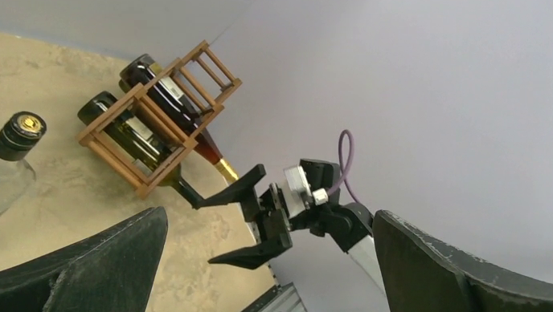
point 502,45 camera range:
0.70 metres.
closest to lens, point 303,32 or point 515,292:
Point 515,292.
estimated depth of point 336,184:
0.57 metres.
